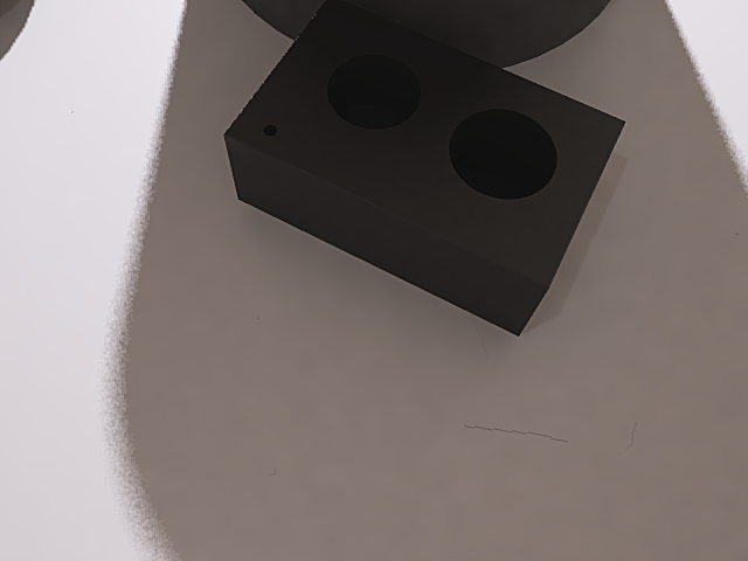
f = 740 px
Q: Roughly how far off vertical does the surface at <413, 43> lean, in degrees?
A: about 90 deg
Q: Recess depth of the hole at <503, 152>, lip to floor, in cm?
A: about 4 centimetres
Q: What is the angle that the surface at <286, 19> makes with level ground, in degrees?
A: about 90 deg
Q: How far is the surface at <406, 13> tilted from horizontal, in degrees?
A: about 90 deg
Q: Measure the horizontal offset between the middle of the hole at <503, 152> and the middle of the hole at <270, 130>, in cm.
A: about 7 centimetres
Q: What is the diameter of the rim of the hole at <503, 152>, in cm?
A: about 3 centimetres
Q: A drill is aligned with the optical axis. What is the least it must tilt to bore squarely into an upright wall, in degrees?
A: about 65 deg
